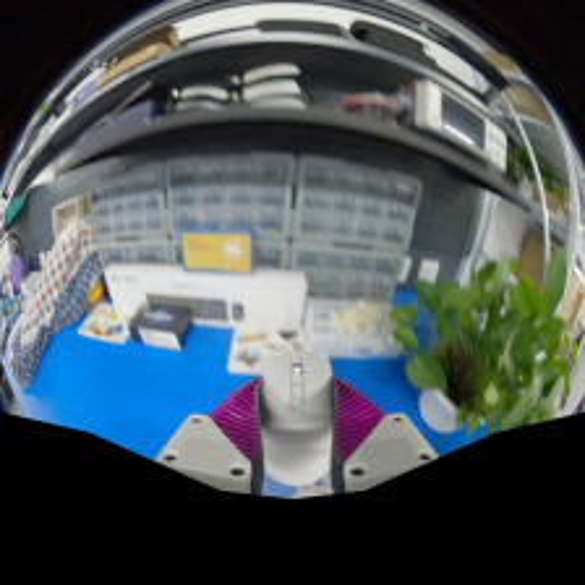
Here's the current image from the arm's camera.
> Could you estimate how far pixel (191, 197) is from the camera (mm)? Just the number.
428
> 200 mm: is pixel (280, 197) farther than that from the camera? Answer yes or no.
yes
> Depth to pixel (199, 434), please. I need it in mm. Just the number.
77
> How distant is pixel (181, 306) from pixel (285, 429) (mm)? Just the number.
458
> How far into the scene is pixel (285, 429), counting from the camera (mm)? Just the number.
114
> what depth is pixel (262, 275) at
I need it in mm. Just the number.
470
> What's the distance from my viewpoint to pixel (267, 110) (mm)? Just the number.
240
